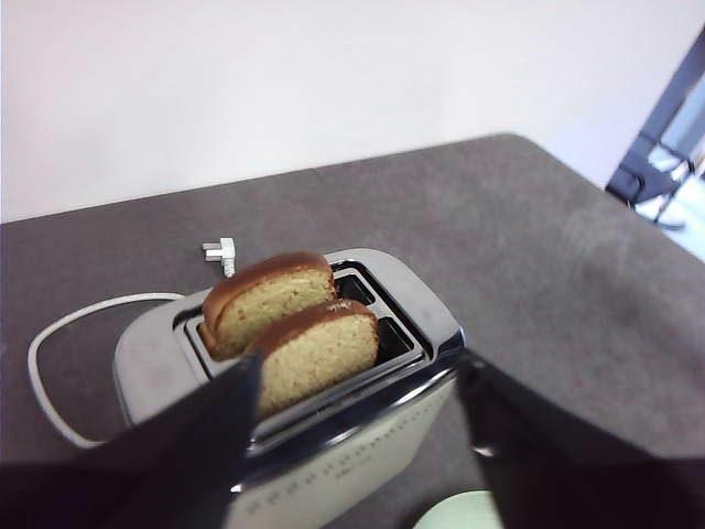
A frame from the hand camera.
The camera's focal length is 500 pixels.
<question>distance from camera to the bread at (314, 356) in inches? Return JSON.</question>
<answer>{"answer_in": 12.9}</answer>
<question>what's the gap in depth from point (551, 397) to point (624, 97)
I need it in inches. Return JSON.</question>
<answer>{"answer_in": 27.8}</answer>
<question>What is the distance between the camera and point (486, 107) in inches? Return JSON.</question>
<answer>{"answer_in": 40.1}</answer>
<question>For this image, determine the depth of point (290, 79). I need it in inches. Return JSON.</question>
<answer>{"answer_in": 28.6}</answer>
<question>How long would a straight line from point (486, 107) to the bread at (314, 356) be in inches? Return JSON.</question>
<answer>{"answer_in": 33.0}</answer>
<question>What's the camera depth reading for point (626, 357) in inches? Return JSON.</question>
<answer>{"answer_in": 26.6}</answer>
